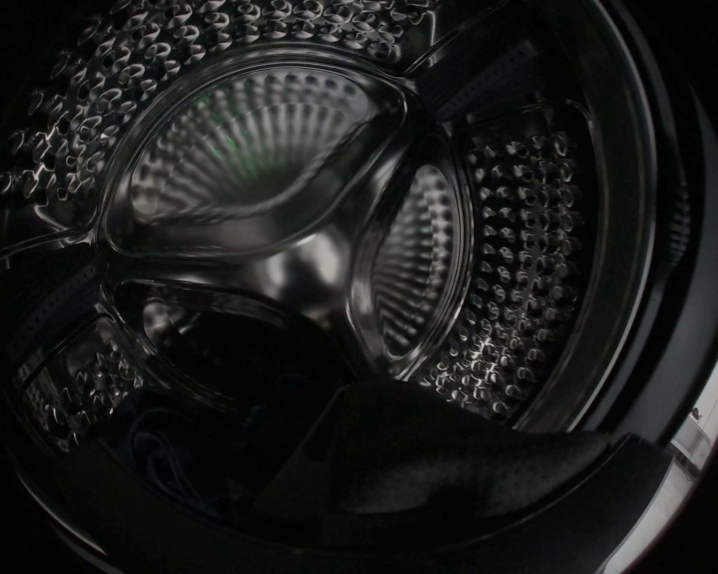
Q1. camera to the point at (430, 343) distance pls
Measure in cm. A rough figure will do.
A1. 32 cm

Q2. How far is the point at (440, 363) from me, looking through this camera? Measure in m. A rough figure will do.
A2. 0.30 m

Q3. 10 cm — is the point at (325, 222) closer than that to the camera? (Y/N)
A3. N

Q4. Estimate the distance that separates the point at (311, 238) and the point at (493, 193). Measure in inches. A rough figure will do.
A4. 10 in

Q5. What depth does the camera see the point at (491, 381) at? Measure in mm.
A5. 217 mm

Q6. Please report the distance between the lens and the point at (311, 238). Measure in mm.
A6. 173 mm

